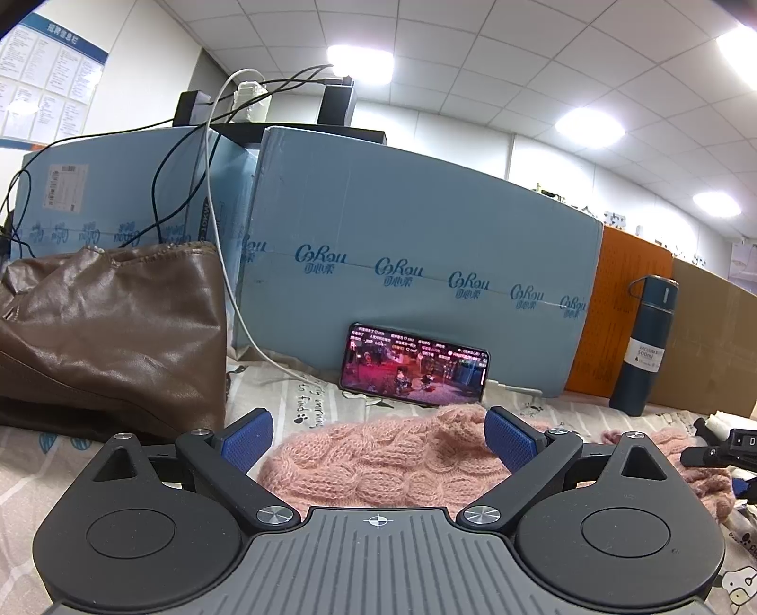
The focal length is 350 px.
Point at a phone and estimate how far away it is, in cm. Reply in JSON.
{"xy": [392, 364], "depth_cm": 37.9}
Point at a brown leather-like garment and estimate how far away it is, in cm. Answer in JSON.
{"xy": [114, 340], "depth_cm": 18.6}
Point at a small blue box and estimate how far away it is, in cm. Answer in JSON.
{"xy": [361, 231], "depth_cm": 36.6}
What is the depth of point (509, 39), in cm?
177.6
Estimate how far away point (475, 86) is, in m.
2.678
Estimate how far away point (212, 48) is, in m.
2.313
